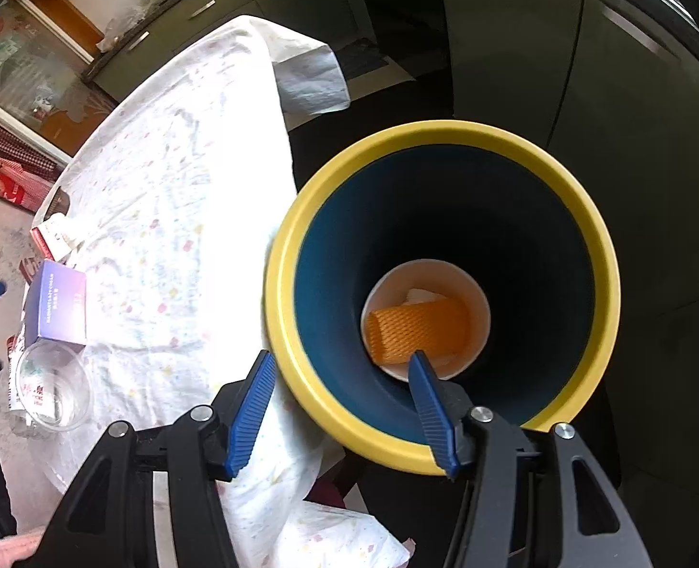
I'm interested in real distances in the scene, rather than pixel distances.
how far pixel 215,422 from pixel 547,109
roughly 65.5 cm

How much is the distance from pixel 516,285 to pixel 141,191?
roughly 35.0 cm

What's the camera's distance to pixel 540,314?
roughly 20.4 cm

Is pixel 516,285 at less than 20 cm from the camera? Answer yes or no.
no

